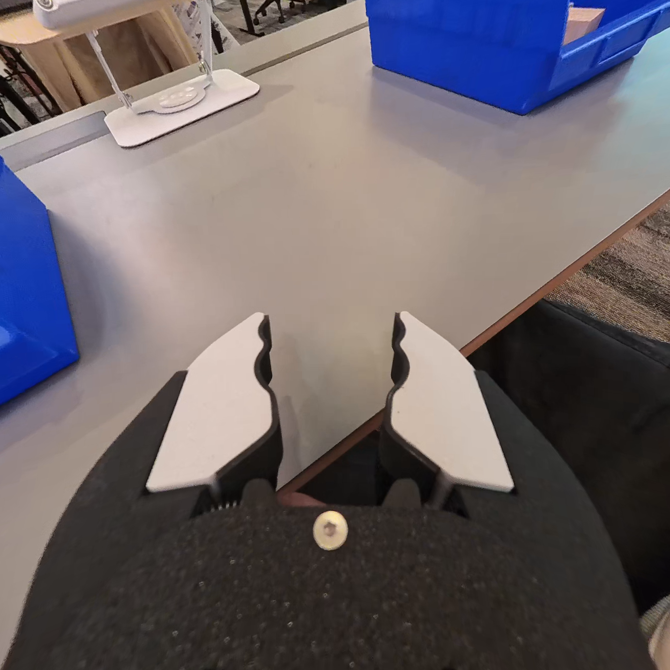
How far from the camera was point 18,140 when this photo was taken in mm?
466

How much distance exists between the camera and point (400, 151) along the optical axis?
0.293 metres

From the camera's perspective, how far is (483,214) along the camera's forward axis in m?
0.229

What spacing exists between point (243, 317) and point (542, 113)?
1.210ft

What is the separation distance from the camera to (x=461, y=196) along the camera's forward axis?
0.244 metres

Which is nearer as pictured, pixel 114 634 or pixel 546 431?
pixel 114 634

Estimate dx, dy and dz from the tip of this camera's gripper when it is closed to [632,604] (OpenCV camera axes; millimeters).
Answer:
(48, 52, -99)

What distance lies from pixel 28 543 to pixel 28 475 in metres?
0.038

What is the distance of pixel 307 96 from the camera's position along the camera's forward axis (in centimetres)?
40.0

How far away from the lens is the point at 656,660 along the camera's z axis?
0.167m

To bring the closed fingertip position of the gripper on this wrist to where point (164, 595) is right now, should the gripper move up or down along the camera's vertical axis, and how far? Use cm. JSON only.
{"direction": "down", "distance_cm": 4.8}

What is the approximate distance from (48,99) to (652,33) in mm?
4186

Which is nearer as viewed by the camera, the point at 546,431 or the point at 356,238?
the point at 356,238

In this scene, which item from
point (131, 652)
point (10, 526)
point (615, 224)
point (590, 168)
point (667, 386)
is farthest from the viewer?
point (667, 386)

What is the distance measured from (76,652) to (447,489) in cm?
6.4

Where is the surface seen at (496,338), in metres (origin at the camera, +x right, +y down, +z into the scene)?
(0.206, 0.004, 0.359)

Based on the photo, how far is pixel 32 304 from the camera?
18.7 centimetres

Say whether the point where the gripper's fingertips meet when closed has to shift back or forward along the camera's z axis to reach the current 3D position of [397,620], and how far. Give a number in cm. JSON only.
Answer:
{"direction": "back", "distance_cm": 10.4}

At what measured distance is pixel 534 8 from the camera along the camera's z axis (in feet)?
0.779

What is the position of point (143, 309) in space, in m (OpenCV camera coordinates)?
(-0.154, -0.021, 0.226)

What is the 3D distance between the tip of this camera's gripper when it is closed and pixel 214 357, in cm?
6.5

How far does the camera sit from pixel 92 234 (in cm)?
29.3

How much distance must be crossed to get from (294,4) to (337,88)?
523.1cm

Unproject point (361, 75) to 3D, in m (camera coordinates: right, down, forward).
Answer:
(0.039, -0.379, 0.411)

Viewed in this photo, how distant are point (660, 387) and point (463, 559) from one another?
0.377 meters

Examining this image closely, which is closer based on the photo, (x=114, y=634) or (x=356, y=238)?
(x=114, y=634)

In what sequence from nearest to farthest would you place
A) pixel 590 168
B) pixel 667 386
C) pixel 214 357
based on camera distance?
pixel 214 357, pixel 590 168, pixel 667 386
